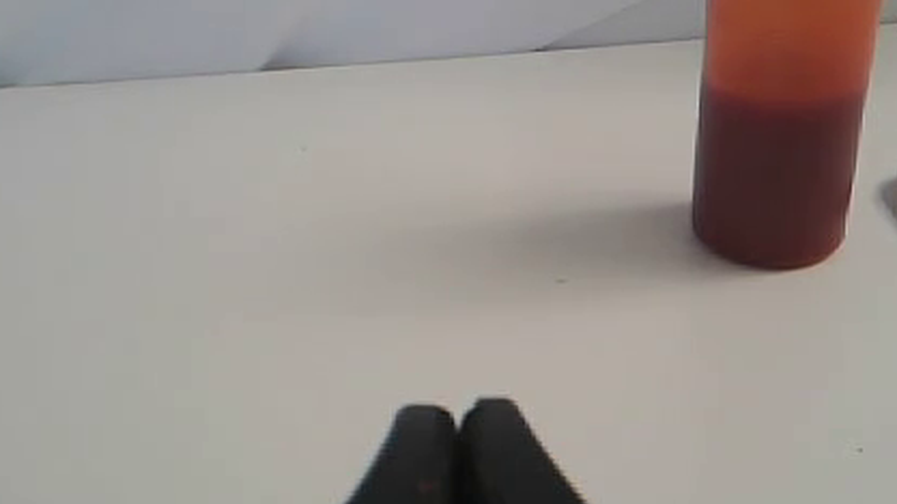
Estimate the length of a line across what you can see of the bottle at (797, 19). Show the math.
True span ≈ 6.6 cm
Edges: (706, 7), (877, 31)
Span in the image = sqrt((877 - 706)^2 + (31 - 7)^2) = 173 px
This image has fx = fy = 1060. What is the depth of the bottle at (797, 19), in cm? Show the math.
Distance from the camera = focal length * true span / span in the image = 1060 * 6.6 / 173 = 40.4 cm
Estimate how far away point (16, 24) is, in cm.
65.1
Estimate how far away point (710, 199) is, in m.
0.47
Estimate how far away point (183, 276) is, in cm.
48.0
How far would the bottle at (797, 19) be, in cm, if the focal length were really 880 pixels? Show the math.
Distance from the camera = focal length * true span / span in the image = 880 * 6.6 / 173 = 33.6 cm
